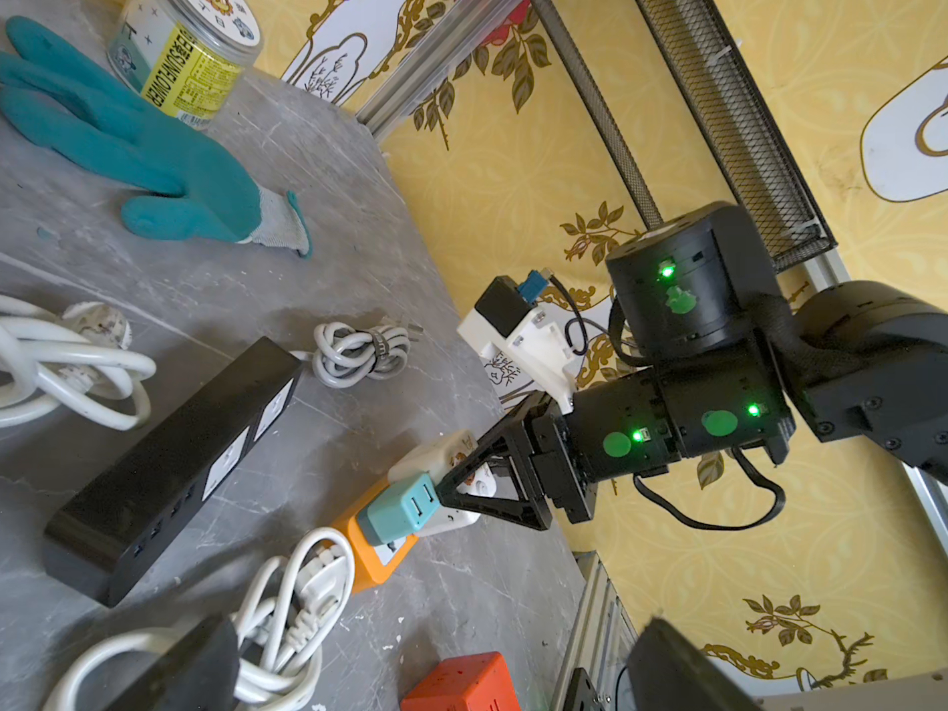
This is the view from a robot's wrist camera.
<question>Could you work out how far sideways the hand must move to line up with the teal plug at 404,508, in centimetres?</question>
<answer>1.5 cm to the left</answer>
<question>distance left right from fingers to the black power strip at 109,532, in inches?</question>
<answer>5.1 in to the left</answer>
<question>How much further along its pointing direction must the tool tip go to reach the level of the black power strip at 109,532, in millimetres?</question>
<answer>roughly 75 mm</answer>
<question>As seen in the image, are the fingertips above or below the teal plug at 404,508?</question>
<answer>below</answer>
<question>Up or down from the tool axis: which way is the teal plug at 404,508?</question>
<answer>down</answer>
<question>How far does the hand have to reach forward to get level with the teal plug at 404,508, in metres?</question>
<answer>roughly 0.165 m</answer>
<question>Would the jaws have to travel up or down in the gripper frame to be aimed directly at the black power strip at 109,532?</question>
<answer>down</answer>
